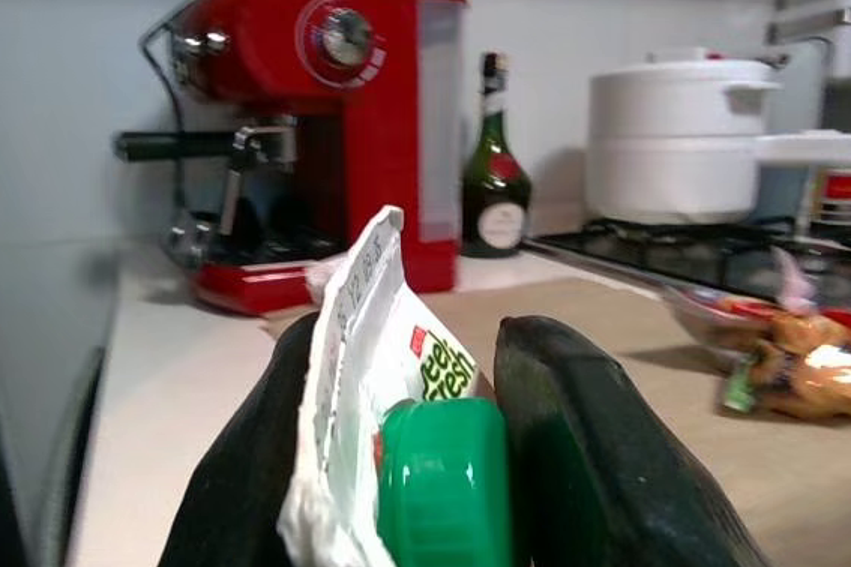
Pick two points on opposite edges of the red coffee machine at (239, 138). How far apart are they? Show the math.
True size ≈ 30.1 cm
Opposite edges: (119, 135), (460, 144)
Apparent size = sqrt((460 - 119)^2 + (144 - 135)^2) = 341 px
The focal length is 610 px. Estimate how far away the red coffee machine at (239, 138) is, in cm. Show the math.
Depth = focal length * true size / apparent size = 610 * 30.1 / 341 = 53.8 cm
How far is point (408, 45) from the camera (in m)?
0.507
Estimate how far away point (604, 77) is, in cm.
67.9
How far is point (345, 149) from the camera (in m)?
0.511
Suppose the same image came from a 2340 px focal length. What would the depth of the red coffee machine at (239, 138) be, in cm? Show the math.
Depth = focal length * true size / apparent size = 2340 * 30.1 / 341 = 206.6 cm
